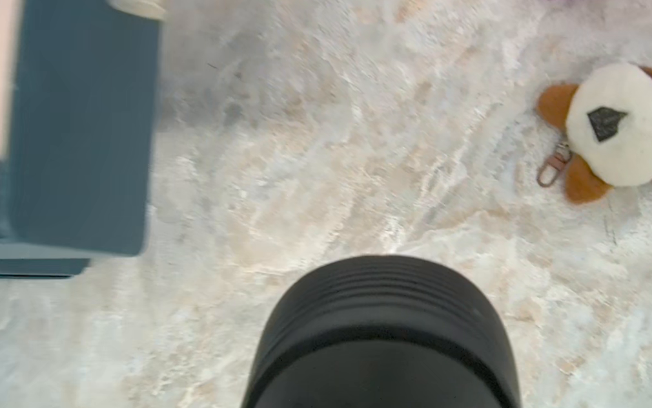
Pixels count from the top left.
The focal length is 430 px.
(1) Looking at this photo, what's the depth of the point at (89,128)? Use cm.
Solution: 16.6
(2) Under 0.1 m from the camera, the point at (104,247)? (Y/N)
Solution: N
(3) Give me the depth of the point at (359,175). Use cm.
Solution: 31.8
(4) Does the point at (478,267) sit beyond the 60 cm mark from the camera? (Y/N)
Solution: N
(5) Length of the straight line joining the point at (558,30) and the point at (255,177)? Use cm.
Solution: 24.7
